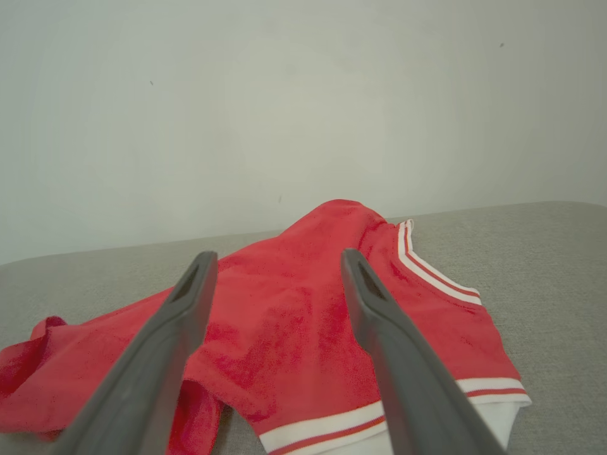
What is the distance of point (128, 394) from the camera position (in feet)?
0.187

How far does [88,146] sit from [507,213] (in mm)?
741

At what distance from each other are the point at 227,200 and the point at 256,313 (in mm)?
433

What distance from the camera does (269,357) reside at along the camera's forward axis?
0.665 feet

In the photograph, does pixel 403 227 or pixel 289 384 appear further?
pixel 403 227

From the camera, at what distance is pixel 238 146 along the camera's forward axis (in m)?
0.590

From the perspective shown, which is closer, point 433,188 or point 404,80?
point 404,80

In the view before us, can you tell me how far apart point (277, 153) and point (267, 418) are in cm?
48.5

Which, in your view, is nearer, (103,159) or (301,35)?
(301,35)

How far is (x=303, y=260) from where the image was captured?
1.025 feet

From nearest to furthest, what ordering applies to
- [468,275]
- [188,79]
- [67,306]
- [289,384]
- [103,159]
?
[289,384] < [468,275] < [67,306] < [188,79] < [103,159]

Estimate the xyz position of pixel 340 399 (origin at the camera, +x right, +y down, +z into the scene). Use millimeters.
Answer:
(24, 109, 188)

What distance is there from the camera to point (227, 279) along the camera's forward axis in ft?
0.932

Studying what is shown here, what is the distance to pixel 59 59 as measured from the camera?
55.8cm

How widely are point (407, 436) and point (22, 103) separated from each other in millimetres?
832

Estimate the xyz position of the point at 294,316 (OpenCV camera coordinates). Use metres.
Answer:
(-0.007, 0.070, 0.236)

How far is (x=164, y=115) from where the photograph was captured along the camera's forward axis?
58.1cm

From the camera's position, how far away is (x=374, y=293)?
0.291 ft

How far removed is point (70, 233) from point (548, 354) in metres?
0.860

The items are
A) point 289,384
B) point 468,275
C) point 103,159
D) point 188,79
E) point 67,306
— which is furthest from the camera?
point 103,159

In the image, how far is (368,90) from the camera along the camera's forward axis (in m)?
0.539

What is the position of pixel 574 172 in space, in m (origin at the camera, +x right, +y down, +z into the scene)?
(0.476, -0.097, 0.556)

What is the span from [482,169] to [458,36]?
21.8 cm
